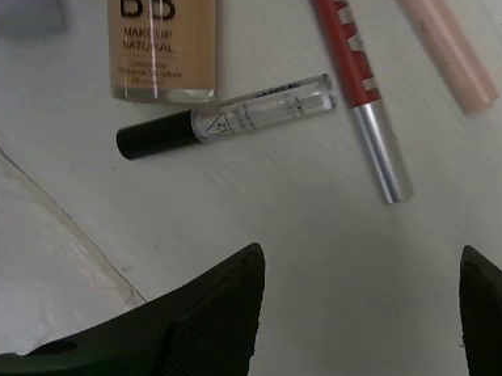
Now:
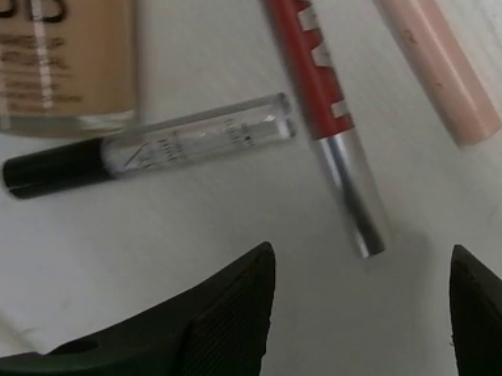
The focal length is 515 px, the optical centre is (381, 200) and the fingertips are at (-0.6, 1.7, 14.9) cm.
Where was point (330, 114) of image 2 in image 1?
[362, 88]
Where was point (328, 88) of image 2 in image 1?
[360, 68]
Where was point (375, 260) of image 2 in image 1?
[398, 207]
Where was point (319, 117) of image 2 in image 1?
[353, 90]
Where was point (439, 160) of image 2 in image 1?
[450, 126]
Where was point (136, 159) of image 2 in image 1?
[215, 125]
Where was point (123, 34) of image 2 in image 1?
[210, 29]
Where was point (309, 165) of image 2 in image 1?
[347, 131]
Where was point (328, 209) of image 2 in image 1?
[360, 166]
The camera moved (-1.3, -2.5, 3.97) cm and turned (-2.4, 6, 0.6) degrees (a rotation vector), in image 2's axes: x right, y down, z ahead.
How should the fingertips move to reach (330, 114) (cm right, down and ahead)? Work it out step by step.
Same point in image 1: (362, 88)
Lens distortion: small
Corrected for the turn = (362, 88) rotated by (2.4, -6, -0.6) degrees = (306, 64)
Shift in y = 64 - 114 = -50 px
Pixels from centre = 64 - 200 = -136 px
Depth = (focal length * move down - pixels from centre * move ahead) / shift = (515 * (-2.5) - (-136) * 3.97) / (-50) = (-1287.5 - (-539.92)) / (-50) = -747.58 / (-50) = 15.0 cm
Right of the camera = (x - centre x) * depth / focal length = (330 - 381) * 15.0 / 515 = -1.5 cm
Down from the camera = (y - centre y) * depth / focal length = (114 - 200) * 15.0 / 515 = -2.5 cm
From the fingertips = (right, down, depth) - fingertips = (-1.5, -2.5, 15.0) - (-0.6, 1.7, 14.9) = (-0.9, -4.2, 0.1) cm
Would closing now pinch that exact spot? no
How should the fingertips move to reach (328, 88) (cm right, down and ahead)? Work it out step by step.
Same point in image 1: (360, 68)
Lens distortion: small
Corrected for the turn = (360, 68) rotated by (2.4, -6, -0.6) degrees = (303, 44)
Shift in y = 44 - 88 = -44 px
Pixels from centre = 44 - 200 = -156 px
Depth = (focal length * move down - pixels from centre * move ahead) / shift = (515 * (-2.5) - (-156) * 3.97) / (-44) = (-1287.5 - (-619.32)) / (-44) = -668.18 / (-44) = 15.2 cm
Right of the camera = (x - centre x) * depth / focal length = (328 - 381) * 15.2 / 515 = -1.6 cm
Down from the camera = (y - centre y) * depth / focal length = (88 - 200) * 15.2 / 515 = -3.3 cm
From the fingertips = (right, down, depth) - fingertips = (-1.6, -3.3, 15.2) - (-0.6, 1.7, 14.9) = (-1.0, -5.0, 0.3) cm
Would closing now pinch that exact spot? no
